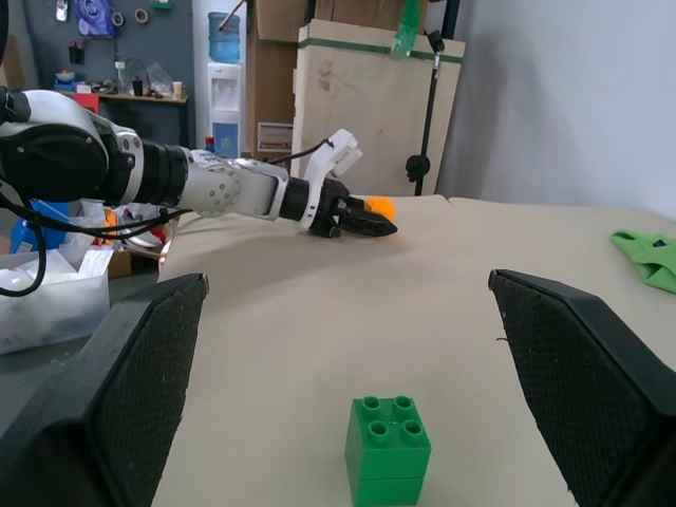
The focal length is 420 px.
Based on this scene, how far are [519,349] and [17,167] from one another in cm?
32.3

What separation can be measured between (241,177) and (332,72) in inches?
32.11

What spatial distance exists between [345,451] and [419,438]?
5.3 cm

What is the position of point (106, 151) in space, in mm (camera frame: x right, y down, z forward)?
(-174, -77, 320)

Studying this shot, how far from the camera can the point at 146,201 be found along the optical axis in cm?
37.0

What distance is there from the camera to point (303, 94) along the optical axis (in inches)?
45.06

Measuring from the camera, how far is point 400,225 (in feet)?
1.870

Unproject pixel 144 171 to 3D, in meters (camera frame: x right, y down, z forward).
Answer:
(-0.157, -0.067, 0.349)

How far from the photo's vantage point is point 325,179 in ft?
1.515

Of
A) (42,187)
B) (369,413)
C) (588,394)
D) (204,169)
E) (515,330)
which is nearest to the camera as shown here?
(588,394)

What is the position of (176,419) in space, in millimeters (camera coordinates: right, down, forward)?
(-30, 33, 81)

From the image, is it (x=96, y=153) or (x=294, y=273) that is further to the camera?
(x=294, y=273)

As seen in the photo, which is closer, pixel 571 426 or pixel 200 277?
pixel 571 426

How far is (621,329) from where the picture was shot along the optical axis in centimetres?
6.8

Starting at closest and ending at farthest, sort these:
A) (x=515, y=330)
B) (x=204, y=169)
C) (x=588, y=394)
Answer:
(x=588, y=394), (x=515, y=330), (x=204, y=169)

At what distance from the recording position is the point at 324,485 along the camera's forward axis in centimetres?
20.6

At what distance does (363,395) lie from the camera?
26.2 centimetres

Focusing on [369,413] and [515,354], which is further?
[369,413]

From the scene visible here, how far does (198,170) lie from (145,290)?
1.075 feet

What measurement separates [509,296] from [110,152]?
0.326m

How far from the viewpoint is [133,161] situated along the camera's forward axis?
13.36 inches

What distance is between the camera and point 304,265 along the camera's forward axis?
0.435 metres
